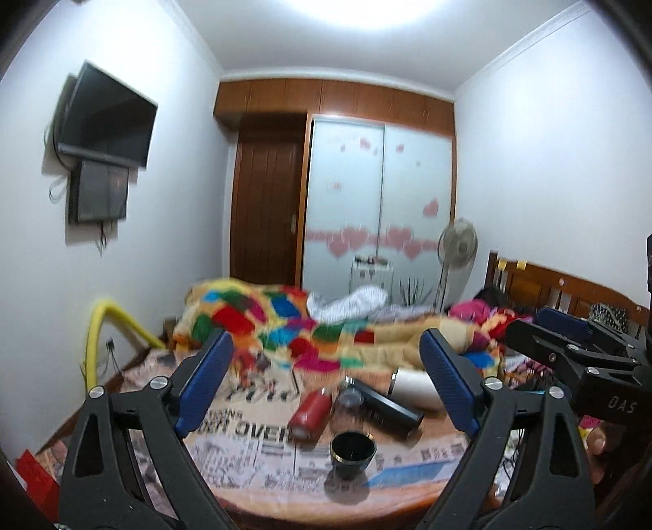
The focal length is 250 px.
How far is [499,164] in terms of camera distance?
5.055 feet

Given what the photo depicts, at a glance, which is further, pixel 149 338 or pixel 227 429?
pixel 149 338

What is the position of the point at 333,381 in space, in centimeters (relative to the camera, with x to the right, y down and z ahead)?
(2.0, 37.0, 71.9)

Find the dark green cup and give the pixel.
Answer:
[353, 448]

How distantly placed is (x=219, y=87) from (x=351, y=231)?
216.0 centimetres

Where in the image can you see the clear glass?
(347, 404)

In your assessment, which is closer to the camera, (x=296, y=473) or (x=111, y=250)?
(x=296, y=473)

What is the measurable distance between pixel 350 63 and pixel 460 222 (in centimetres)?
183.3

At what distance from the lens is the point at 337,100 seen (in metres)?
2.137

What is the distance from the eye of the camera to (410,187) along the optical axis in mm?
2318

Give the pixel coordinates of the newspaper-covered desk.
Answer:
[260, 485]

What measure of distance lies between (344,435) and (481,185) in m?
2.226

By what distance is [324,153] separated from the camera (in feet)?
7.437

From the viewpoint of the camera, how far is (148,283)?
1442mm

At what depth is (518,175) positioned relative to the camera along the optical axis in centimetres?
132.3

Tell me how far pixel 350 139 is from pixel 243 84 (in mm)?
1335

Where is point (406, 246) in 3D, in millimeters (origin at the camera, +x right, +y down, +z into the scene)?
(793, -158, 2405)

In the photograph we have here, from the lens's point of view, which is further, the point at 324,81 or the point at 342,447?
the point at 324,81

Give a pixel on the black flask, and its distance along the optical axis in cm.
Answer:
(386, 410), 44.2 cm

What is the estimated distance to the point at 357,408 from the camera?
0.428 m

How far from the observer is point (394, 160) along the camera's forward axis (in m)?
2.272
